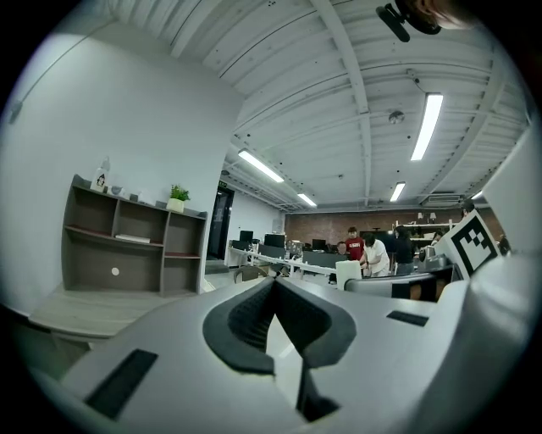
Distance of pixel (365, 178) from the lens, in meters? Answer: It's roughly 2.814 m from the lens.
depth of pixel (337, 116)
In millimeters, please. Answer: 1416 mm from the camera.
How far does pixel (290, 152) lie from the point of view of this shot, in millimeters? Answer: 2400 mm from the camera.
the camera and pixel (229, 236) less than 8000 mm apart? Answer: Yep.
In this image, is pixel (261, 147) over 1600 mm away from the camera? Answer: Yep.
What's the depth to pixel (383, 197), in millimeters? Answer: I'd estimate 3587 mm.
